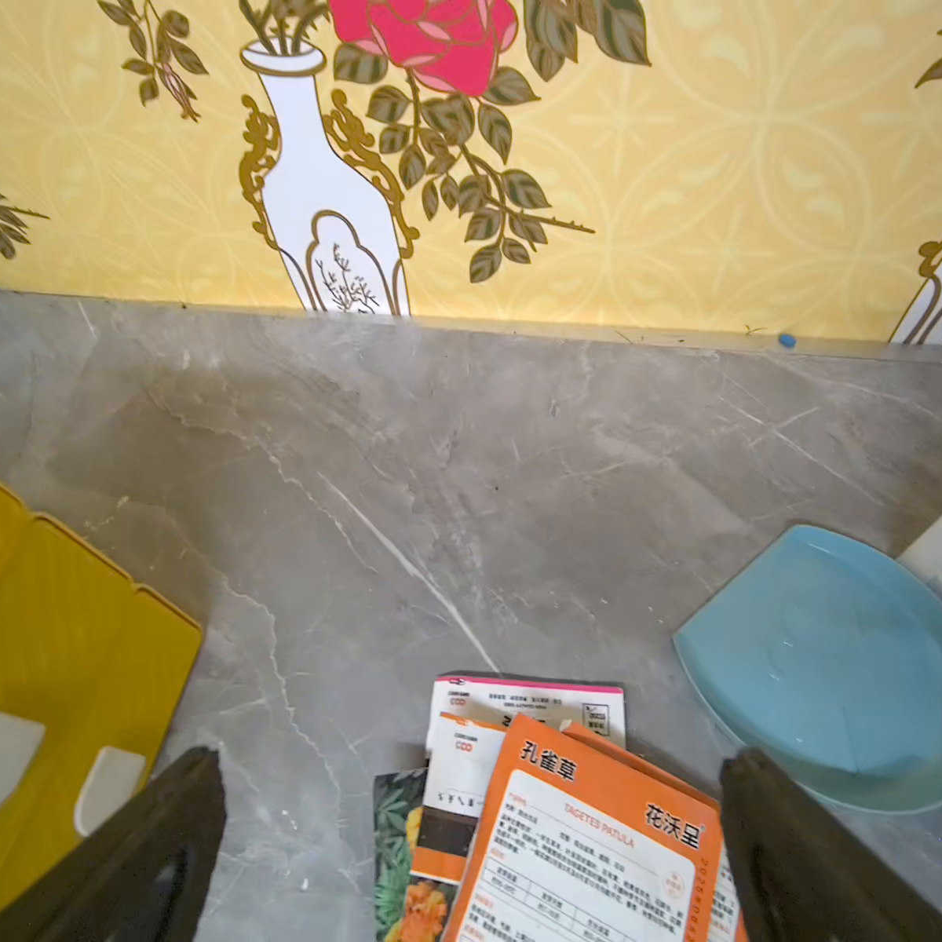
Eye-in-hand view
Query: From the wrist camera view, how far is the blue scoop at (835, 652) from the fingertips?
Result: Looks like 31.3 cm.
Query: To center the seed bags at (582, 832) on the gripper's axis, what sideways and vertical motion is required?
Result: The in-plane displacement from the gripper axis to the seed bags at (582, 832) amounts to 6.0 cm to the right and 17.7 cm down.
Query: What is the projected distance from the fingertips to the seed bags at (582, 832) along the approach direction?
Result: 9.8 cm in the pointing direction.
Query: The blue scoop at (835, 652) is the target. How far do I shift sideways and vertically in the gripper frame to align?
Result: You'd move 21.9 cm to the right and 13.9 cm down.
